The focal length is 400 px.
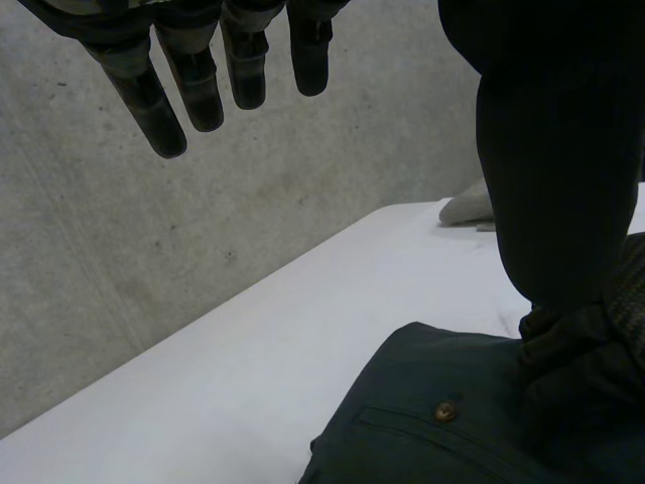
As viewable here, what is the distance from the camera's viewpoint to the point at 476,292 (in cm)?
47.5

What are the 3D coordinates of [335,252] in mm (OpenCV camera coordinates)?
(23, 15, 796)

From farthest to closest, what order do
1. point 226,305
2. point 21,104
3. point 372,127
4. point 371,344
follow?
point 372,127, point 226,305, point 21,104, point 371,344

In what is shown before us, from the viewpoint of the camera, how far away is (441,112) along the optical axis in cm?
119.4

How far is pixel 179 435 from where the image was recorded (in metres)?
0.41

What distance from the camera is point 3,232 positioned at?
541mm

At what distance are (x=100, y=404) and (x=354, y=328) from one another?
36.3 centimetres

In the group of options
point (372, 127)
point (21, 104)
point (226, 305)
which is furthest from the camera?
point (372, 127)

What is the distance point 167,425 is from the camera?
1.421 feet

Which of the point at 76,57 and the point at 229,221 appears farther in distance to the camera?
the point at 229,221

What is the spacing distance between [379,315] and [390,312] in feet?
0.05

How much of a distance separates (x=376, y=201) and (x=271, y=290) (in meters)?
0.43

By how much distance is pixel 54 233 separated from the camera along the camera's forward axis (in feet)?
1.90

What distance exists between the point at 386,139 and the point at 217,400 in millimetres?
799

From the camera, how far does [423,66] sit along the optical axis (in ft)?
3.71

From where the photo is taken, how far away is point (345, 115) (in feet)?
3.09

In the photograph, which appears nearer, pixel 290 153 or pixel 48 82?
pixel 48 82

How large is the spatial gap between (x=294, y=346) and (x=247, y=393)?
8.7 centimetres

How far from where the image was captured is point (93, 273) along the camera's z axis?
612mm

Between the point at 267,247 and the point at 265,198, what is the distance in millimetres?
101

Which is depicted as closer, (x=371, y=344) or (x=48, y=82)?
(x=371, y=344)

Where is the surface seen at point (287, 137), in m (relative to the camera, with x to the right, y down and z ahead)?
(-0.076, -0.228, 0.839)

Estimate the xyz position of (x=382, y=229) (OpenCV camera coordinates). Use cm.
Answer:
(12.4, -3.3, 83.1)
